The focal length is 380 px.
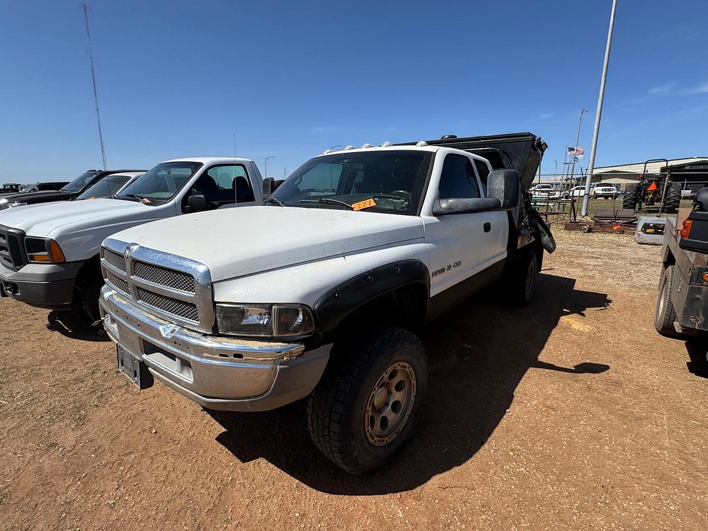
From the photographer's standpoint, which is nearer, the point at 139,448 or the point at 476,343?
the point at 139,448

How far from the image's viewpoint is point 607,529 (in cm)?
195

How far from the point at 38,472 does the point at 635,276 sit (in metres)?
8.75

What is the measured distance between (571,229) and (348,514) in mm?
14172

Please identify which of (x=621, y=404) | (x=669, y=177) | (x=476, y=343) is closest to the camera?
(x=621, y=404)

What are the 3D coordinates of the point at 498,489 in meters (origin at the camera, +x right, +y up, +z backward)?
(0.84, -1.30, -2.20)

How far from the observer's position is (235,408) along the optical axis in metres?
1.81

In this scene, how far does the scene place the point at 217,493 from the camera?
2.17 metres

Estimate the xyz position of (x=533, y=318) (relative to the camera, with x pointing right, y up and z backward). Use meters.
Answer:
(2.37, -0.71, -5.02)

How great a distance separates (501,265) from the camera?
4344 millimetres

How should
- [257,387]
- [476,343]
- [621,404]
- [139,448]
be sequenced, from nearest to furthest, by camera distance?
[257,387], [139,448], [621,404], [476,343]

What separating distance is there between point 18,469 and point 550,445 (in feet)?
11.2

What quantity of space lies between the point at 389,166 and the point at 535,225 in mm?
3477

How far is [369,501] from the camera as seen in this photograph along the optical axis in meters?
2.13

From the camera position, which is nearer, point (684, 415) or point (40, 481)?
point (40, 481)

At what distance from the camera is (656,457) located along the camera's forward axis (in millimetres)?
2451

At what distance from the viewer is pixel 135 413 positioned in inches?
113

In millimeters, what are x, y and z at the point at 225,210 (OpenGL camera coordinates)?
(-1037, 440, -3049)

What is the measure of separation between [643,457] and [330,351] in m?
2.17

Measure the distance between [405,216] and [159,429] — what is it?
2320 mm

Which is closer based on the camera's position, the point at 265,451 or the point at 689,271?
the point at 265,451

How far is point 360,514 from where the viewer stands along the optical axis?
2.04 metres

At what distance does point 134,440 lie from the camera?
2588mm
